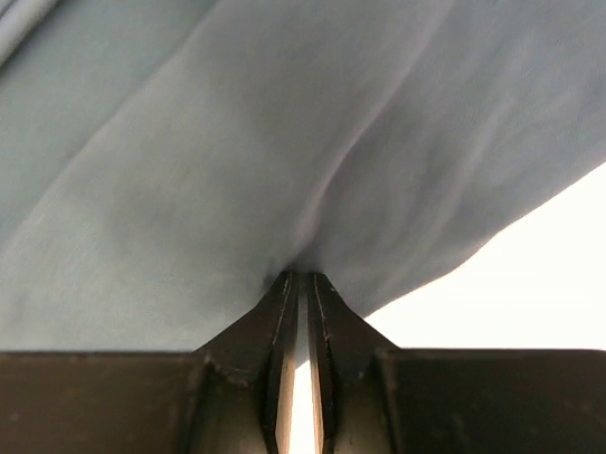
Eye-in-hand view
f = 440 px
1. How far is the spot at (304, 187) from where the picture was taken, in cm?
13.0 cm.
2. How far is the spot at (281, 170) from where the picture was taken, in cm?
12.6 cm.
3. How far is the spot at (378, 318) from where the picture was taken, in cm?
16.7 cm.
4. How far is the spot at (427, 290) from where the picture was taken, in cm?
16.3 cm.
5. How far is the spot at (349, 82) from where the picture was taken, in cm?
11.8 cm.
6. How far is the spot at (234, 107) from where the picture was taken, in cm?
11.7 cm.
